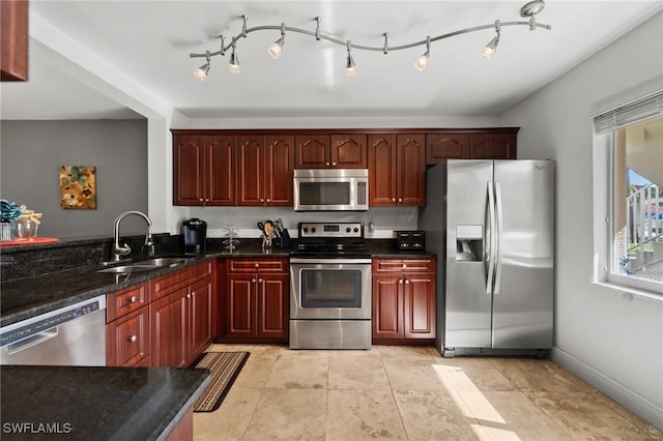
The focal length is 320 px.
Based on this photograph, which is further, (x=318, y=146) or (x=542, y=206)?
(x=318, y=146)

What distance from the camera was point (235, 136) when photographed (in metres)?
3.52

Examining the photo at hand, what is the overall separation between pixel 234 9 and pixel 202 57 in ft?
2.10

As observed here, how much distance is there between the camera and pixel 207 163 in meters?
3.53

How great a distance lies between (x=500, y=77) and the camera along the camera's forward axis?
2.72 metres

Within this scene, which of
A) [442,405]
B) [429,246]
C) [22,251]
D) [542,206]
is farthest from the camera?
[429,246]

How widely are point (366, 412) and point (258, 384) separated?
0.86 meters

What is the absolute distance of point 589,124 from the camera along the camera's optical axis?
2.41m

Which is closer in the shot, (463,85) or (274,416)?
(274,416)

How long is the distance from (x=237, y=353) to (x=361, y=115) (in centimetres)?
286

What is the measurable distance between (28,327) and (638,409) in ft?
11.0

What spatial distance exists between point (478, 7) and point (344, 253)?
2.23 m

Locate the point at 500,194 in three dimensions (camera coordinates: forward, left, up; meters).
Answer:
(2.84, -1.52, 0.24)

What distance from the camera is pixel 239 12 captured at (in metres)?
1.88

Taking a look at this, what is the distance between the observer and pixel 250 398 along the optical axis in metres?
2.24

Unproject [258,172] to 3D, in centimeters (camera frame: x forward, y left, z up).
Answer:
(352, 81, 54)

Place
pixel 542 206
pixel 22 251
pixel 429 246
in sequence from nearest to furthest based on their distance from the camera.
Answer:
pixel 22 251, pixel 542 206, pixel 429 246

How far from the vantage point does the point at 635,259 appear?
7.16 ft

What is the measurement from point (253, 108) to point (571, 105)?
9.74ft

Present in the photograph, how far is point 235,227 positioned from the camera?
3.82 metres

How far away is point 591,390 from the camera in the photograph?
7.66ft

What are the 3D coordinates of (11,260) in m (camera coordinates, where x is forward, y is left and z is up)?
(1.77, 1.78, -0.22)

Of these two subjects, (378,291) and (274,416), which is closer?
(274,416)
